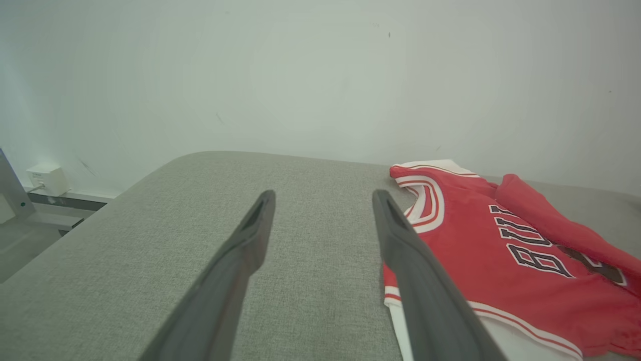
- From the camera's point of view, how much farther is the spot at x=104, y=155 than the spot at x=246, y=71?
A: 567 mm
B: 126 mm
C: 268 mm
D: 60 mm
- B
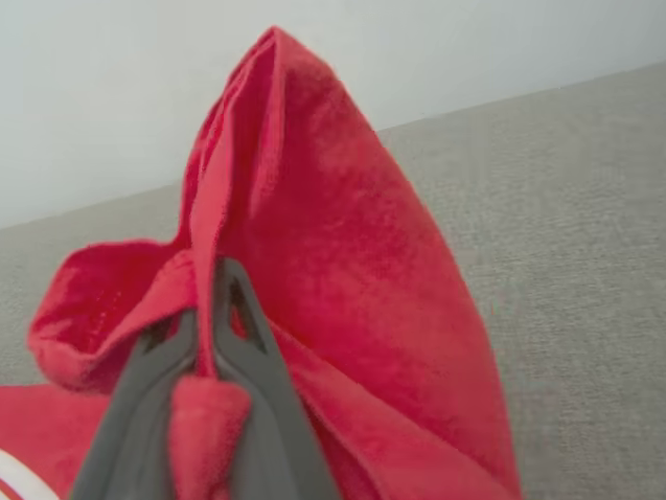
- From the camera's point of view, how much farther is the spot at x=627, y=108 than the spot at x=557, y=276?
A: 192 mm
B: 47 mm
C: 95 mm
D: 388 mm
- C
